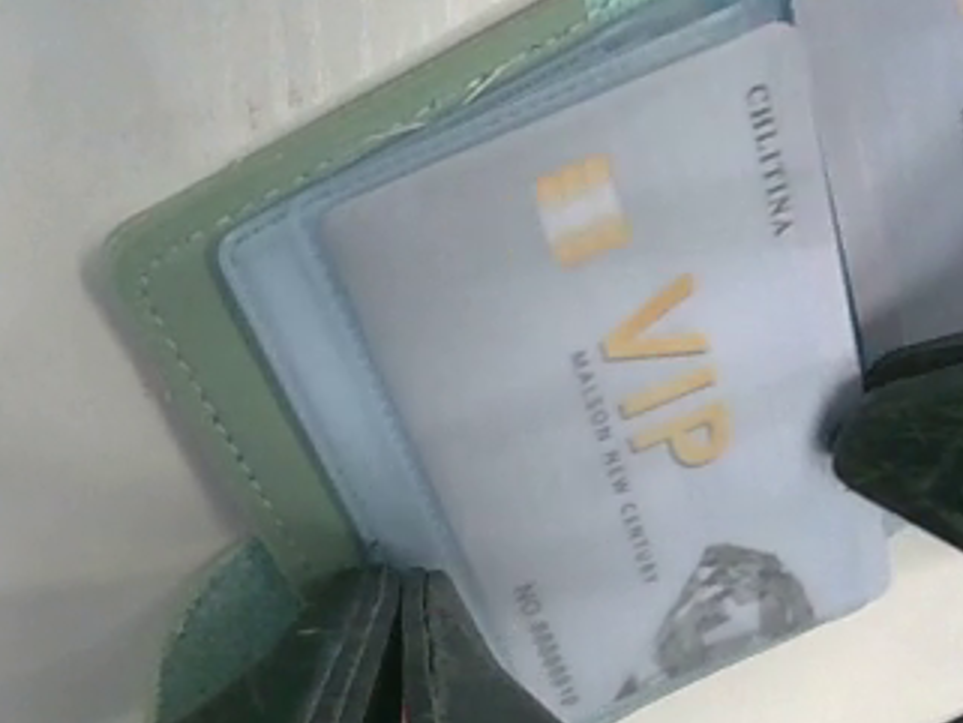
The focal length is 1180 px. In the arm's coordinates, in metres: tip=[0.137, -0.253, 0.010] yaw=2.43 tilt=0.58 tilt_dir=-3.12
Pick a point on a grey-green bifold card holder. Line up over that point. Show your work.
Grey-green bifold card holder: at (526, 328)
Where the gripper would land: (385, 569)
Offset right in the picture ≈ 0.015 m
Offset up in the picture ≈ 0.034 m
Picture right, in the arm's axes = (cos(yaw), sin(yaw)) = (cos(2.43), sin(2.43)) = (-0.757, 0.653)
Picture up, in the arm's axes = (-sin(yaw), cos(yaw)) = (-0.653, -0.757)
Move = offset right × picture right + offset up × picture up = 0.015 × (-0.757, 0.653) + 0.034 × (-0.653, -0.757) = (-0.034, -0.016) m
Target = tip + move = (0.137, -0.253) + (-0.034, -0.016) = (0.103, -0.269) m
Length of the move = √((-0.034)² + (-0.016)²) = 0.038 m
Already lined up (within 0.02 m)? 0.038 ≥ 0.02, so no
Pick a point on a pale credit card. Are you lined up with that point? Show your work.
Pale credit card: at (601, 304)
Where the gripper would land: (385, 569)
Offset right in the picture ≈ 0.025 m
Offset up in the picture ≈ 0.036 m
Picture right, in the arm's axes = (cos(yaw), sin(yaw)) = (cos(2.43), sin(2.43)) = (-0.757, 0.653)
Picture up, in the arm's axes = (-sin(yaw), cos(yaw)) = (-0.653, -0.757)
Move = offset right × picture right + offset up × picture up = 0.025 × (-0.757, 0.653) + 0.036 × (-0.653, -0.757) = (-0.042, -0.011) m
Target = tip + move = (0.137, -0.253) + (-0.042, -0.011) = (0.095, -0.264) m
Length of the move = √((-0.042)² + (-0.011)²) = 0.043 m
Lined up (within 0.02 m)? 0.043 ≥ 0.02, so no
